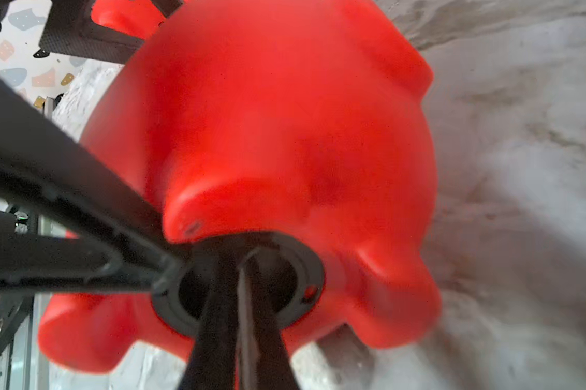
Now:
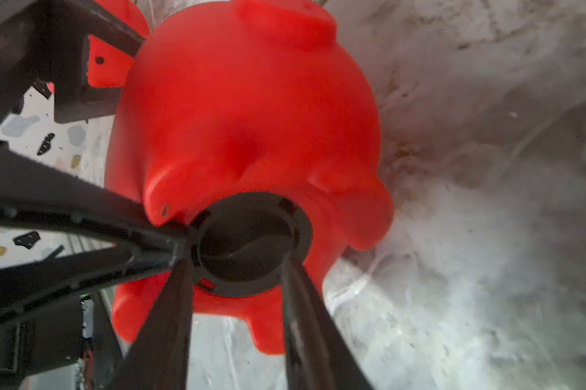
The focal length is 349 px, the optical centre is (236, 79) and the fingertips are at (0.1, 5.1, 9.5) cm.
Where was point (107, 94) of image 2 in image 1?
[113, 37]
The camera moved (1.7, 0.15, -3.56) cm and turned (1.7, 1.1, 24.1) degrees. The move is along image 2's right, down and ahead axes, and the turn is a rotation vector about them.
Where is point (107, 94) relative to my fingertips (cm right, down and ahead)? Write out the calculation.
In image 1: (113, 37)
Lens distortion: small
Without the rotation = (113, 37) rotated by (-1.7, -1.1, -24.1) degrees = (101, 102)
Disparity in y = 102 - 94 = 8 px, too small to triangulate
Estimated depth ≈ 18.7 cm
Right of the camera = (x - centre x) * depth / focal length = (107 - 236) * 18.7 / 349 = -6.9 cm
Down from the camera = (y - centre y) * depth / focal length = (94 - 79) * 18.7 / 349 = 0.8 cm
Offset = (right, down, depth) - fingertips = (-6.9, 0.8, 18.7) - (0.1, 5.1, 9.5) = (-7.0, -4.3, 9.2) cm
Between the fingers? no
